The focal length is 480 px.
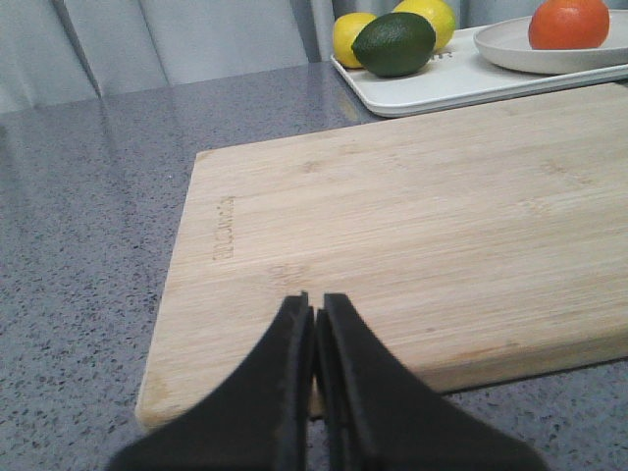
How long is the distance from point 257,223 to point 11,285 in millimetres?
142

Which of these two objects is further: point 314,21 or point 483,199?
point 314,21

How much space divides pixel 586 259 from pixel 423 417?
16.4 centimetres

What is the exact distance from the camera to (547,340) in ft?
0.537

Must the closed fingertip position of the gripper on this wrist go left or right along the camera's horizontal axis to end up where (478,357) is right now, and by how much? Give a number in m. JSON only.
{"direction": "right", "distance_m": 0.055}

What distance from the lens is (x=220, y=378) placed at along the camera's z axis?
164mm

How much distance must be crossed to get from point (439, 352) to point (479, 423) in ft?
0.346

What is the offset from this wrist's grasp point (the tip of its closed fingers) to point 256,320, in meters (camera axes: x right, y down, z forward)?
(-0.022, 0.008, 0.072)

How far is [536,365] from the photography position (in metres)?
0.165

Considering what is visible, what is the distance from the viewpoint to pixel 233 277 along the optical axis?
0.215 m

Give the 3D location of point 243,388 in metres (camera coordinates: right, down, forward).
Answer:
(-0.011, 0.026, 0.073)

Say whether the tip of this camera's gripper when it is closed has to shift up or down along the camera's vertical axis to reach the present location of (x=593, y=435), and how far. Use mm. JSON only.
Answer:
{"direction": "down", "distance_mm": 34}

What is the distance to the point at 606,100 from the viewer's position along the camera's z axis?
35.0 cm

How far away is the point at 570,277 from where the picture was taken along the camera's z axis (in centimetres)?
18.8

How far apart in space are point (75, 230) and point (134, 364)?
0.489 feet

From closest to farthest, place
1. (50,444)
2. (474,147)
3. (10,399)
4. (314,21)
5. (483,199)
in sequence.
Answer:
(50,444), (10,399), (483,199), (474,147), (314,21)

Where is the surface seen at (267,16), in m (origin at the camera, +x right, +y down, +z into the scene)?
(-0.059, -0.250, 0.610)

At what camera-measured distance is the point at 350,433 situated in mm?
61

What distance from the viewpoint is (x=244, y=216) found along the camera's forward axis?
264 mm

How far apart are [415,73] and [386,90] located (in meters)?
0.063

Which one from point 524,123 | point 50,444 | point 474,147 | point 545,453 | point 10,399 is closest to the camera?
point 545,453

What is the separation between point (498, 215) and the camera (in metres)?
0.233

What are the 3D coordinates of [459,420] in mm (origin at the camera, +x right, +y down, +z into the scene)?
(18, 26, 62)

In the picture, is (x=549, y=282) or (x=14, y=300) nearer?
(x=549, y=282)

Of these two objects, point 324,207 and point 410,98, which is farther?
point 410,98

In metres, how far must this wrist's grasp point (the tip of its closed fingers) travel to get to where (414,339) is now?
0.065

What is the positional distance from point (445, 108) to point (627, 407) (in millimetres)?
297
